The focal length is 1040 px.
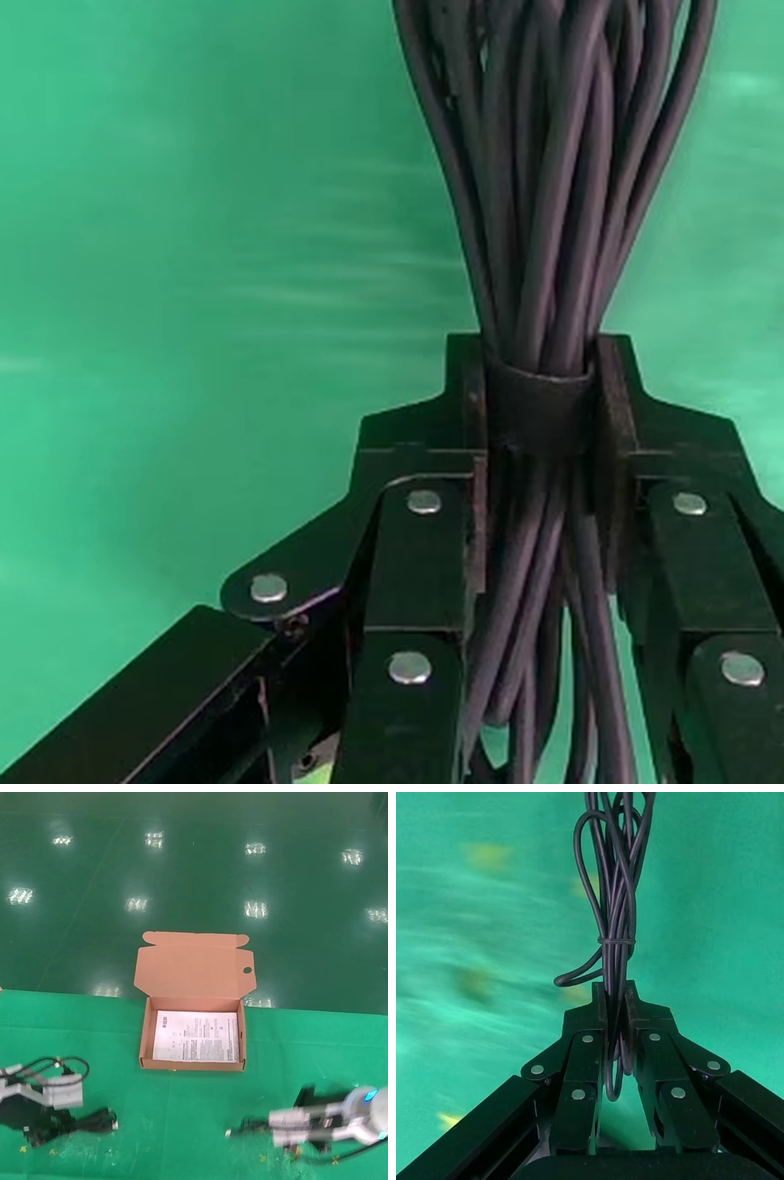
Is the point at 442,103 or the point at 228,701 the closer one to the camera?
the point at 228,701

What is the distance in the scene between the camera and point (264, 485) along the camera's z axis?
199 mm

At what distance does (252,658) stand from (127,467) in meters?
0.108

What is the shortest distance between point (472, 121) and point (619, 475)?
0.053 metres

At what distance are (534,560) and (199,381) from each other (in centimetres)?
7.4

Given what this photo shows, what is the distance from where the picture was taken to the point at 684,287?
181 mm

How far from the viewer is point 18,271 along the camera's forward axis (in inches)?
7.67

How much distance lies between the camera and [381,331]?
0.621ft

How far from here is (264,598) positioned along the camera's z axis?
0.109 metres

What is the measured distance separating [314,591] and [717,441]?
5.8 centimetres

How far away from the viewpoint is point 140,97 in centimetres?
18.4

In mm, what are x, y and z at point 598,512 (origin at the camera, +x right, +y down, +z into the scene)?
(30, 18, 151)

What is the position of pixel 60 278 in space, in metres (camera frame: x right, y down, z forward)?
(-0.060, -0.021, 0.194)

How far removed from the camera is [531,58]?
138mm

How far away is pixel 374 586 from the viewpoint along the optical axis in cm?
10.8

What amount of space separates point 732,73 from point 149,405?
0.395ft

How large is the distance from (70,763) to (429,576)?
0.125 feet

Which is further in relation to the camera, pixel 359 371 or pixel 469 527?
pixel 359 371

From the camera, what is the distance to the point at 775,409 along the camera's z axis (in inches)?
7.24

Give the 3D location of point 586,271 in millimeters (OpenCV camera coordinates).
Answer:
(27, -17, 143)
